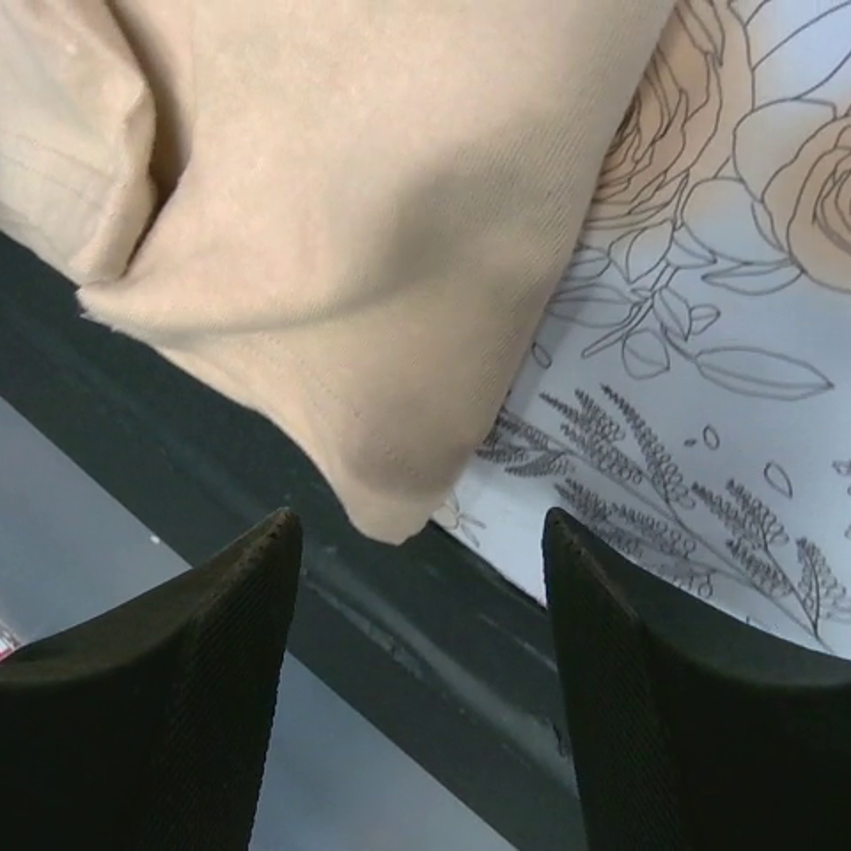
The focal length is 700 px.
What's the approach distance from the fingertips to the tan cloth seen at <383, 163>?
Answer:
Around 3.7cm forward.
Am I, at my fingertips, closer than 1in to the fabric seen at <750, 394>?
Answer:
no
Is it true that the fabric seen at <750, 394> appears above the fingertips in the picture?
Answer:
Yes.
